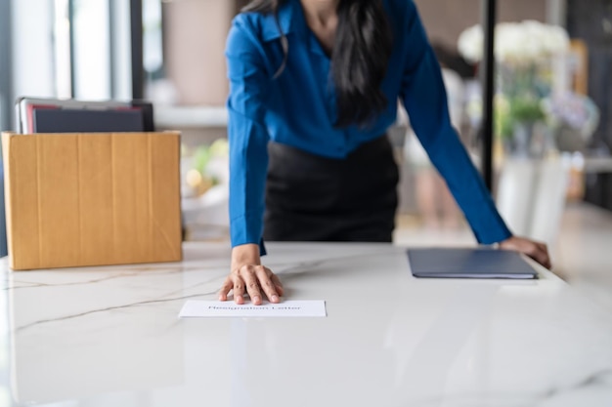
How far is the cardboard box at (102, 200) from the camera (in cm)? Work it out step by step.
Edge pixels: (5, 200), (181, 200)
Physical span ≈ 29.3 cm
Apparent span = 181 - 5 = 176 px
Focal length ≈ 700 px
Distance = focal length · physical span / apparent span = 700 · 29.3 / 176 = 116.5 cm
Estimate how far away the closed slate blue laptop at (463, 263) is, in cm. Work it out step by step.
Edge pixels: (409, 263), (528, 263)
Physical span ≈ 19.4 cm
Apparent span = 528 - 409 = 119 px
Distance = focal length · physical span / apparent span = 700 · 19.4 / 119 = 114.1 cm
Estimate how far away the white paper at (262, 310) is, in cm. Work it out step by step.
Edge pixels: (181, 308), (326, 308)
Physical span ≈ 18.4 cm
Apparent span = 326 - 181 = 145 px
Distance = focal length · physical span / apparent span = 700 · 18.4 / 145 = 88.8 cm
